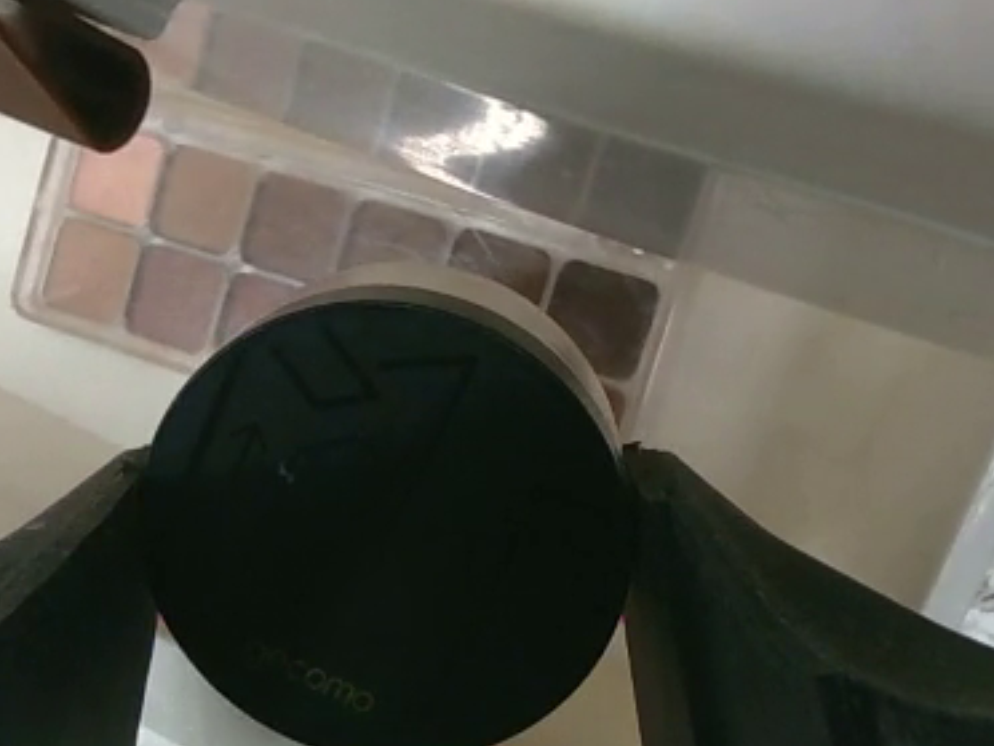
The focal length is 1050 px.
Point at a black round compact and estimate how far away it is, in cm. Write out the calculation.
Pixel: (394, 509)
Edges: (156, 535), (625, 493)
Span in the image = √((625 − 156)² + (535 − 493)²) = 471 px
True span ≈ 5.8 cm
Distance = focal length × true span / span in the image = 1050 × 5.8 / 471 = 12.9 cm
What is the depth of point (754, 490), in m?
0.193
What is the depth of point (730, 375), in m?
0.192
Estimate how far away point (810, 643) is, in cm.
8.1
